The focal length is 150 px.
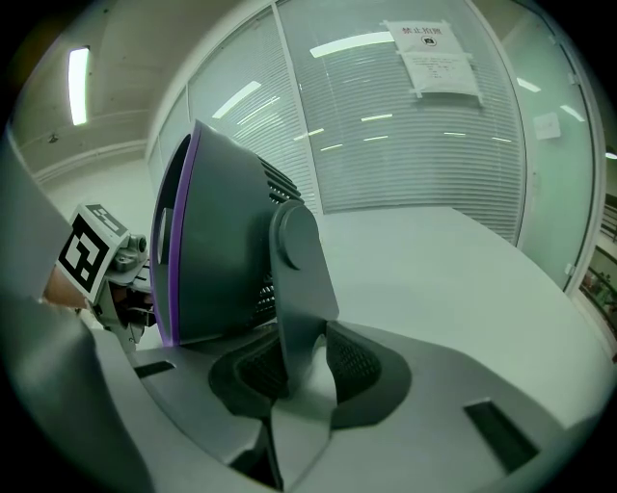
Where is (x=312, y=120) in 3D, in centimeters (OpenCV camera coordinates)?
(1.0, -65.3, 57.8)

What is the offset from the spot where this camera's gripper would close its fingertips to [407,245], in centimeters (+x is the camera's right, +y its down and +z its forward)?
(20.1, -6.8, 15.6)

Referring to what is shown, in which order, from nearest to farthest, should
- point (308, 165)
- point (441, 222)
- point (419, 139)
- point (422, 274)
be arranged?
1. point (422, 274)
2. point (441, 222)
3. point (419, 139)
4. point (308, 165)

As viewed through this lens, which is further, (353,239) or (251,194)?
(353,239)

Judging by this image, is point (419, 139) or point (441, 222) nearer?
point (441, 222)

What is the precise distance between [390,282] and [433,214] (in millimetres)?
450

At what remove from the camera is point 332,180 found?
67.9 centimetres

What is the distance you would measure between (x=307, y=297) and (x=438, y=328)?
129 mm

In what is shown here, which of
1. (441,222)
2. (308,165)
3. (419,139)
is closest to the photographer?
(441,222)

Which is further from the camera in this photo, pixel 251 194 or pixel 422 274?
pixel 422 274

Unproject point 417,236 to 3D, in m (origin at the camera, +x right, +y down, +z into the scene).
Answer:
(0.243, -0.036, 0.286)

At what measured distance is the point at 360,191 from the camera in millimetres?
647

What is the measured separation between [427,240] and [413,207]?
16.41 inches

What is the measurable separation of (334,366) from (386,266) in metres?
0.17

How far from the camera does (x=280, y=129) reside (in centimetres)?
65.1

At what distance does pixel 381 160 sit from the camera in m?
0.55

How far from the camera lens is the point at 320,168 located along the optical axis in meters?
0.68

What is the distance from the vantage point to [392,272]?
0.641ft

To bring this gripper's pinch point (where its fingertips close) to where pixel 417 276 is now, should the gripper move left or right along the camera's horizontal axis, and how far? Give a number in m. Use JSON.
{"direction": "right", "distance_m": 0.154}

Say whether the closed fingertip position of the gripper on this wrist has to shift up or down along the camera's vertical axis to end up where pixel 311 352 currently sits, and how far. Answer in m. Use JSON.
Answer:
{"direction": "down", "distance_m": 0.023}

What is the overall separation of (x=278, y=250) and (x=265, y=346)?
2.15 inches

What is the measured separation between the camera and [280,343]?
80mm

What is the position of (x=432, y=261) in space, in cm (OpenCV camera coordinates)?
(19.4, 1.4, 19.3)

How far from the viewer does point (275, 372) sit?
7.3 cm

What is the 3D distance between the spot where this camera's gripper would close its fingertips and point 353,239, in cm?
28.0

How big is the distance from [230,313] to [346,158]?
0.75 m

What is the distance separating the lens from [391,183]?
0.57m
